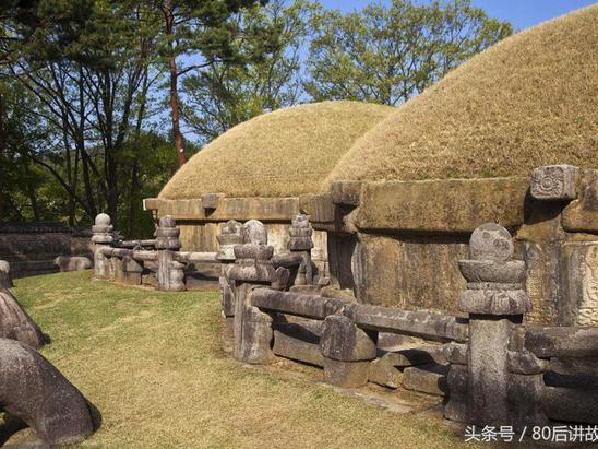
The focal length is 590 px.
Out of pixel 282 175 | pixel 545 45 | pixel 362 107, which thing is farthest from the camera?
pixel 362 107

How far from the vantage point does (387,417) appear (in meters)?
4.57

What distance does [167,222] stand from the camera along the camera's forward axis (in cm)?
1216

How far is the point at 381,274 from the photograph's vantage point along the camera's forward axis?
22.7ft

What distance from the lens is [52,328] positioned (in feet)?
28.9

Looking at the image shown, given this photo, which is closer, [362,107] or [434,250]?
[434,250]

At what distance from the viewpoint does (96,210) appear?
31.1m

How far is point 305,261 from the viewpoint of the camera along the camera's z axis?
36.3 feet

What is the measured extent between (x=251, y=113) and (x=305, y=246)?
18598 mm

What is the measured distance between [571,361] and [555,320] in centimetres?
37

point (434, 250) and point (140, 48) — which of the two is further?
point (140, 48)

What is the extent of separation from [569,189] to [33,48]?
1564 cm

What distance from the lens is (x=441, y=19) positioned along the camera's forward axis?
2945 cm

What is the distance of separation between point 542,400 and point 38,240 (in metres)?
18.0

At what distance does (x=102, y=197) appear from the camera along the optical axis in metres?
32.4

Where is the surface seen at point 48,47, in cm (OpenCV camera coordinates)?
(-722, -509, 1686)

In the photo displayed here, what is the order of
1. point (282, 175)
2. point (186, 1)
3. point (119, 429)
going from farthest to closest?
point (186, 1), point (282, 175), point (119, 429)

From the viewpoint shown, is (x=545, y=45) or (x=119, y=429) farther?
(x=545, y=45)

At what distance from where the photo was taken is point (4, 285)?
11303mm

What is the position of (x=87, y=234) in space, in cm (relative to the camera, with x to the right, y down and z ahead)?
(-747, 35, 2074)

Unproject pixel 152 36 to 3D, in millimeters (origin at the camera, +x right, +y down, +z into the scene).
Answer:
(-5863, -7497, 23499)

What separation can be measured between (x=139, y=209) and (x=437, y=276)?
83.8ft

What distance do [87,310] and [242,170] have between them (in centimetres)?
648
